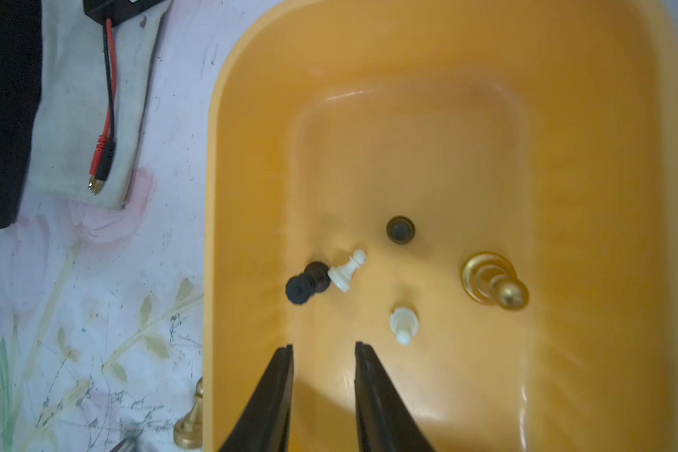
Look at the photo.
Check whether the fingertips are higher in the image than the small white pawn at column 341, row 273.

no

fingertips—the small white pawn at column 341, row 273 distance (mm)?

63 mm

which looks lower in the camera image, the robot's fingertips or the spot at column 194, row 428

the spot at column 194, row 428

